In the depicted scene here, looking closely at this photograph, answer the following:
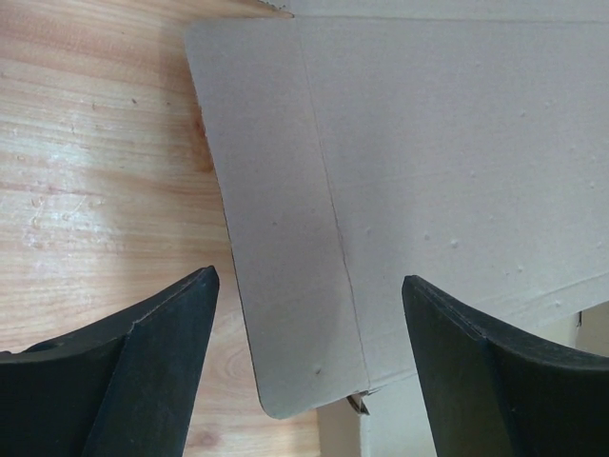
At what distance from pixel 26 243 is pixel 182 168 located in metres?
0.072

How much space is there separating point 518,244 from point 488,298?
0.124 ft

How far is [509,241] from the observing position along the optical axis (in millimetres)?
207

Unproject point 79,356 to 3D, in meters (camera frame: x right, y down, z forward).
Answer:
(-0.040, 0.022, 0.064)

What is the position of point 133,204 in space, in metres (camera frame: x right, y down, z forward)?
(-0.081, -0.013, 0.169)

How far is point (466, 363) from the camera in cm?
8.7

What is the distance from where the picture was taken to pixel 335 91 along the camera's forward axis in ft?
0.577

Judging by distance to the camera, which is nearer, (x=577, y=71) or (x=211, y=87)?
(x=211, y=87)

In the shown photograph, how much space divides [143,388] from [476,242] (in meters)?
0.173

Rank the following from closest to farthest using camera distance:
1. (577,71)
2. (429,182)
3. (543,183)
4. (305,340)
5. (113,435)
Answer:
(113,435) < (305,340) < (429,182) < (543,183) < (577,71)

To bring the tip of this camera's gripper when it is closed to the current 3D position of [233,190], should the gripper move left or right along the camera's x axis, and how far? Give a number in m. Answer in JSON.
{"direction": "left", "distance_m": 0.030}

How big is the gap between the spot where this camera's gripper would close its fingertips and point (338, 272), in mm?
19

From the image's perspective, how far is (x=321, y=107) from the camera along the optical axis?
172 mm

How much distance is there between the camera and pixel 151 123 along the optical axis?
0.536ft

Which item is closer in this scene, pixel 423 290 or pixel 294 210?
pixel 423 290

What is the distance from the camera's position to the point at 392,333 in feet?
0.570

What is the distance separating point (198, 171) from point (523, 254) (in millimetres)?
183

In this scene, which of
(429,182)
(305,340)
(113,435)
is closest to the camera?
(113,435)

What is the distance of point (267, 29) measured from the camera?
0.553 feet

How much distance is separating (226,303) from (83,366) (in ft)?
0.446

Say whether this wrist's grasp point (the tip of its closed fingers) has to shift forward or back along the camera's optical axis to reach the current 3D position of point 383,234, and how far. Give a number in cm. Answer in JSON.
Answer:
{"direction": "forward", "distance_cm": 2.6}

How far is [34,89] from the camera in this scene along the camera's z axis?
0.475ft

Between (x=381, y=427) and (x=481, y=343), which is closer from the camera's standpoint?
(x=481, y=343)

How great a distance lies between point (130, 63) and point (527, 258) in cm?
22.5

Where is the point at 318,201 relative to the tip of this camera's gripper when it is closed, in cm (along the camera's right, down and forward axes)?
(0.4, -3.2, 1.4)

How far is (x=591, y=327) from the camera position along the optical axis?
32.0 centimetres

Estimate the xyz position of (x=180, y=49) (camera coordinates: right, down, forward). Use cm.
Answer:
(-5.7, -7.9, 16.1)
